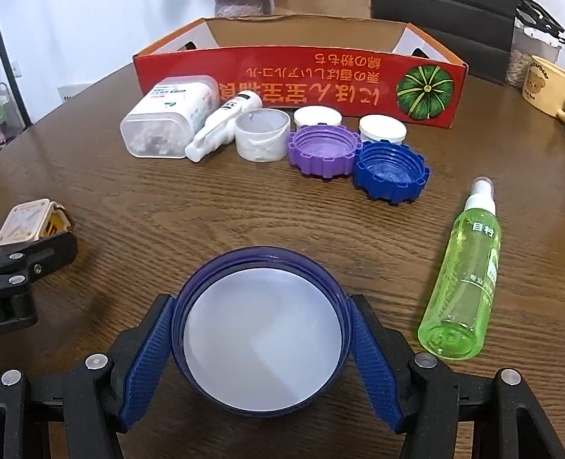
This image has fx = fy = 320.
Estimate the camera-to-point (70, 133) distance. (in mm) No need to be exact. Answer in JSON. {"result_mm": 297}
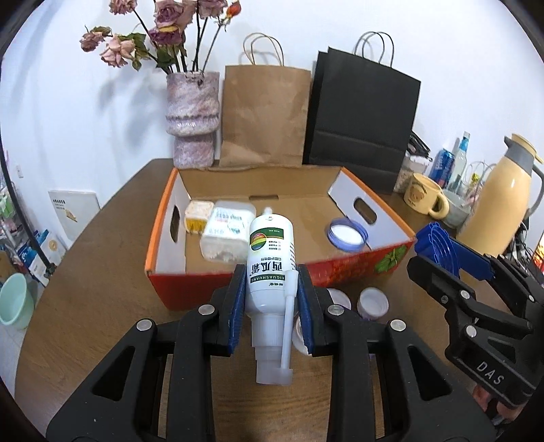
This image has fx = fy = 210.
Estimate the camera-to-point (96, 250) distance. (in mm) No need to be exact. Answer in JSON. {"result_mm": 238}
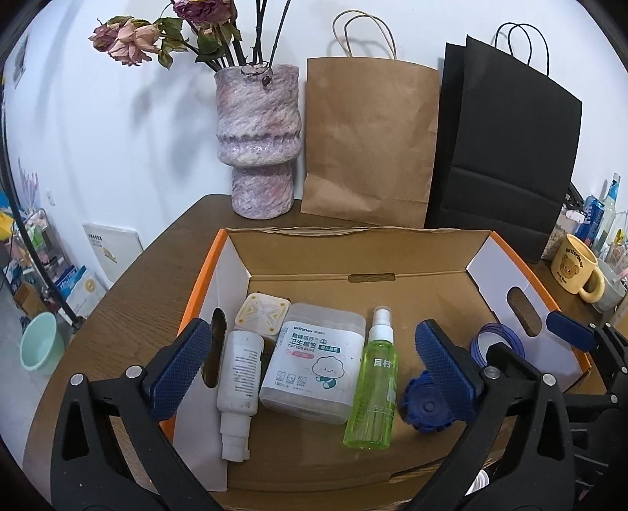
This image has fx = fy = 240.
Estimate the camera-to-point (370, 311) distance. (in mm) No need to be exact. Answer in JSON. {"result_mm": 238}
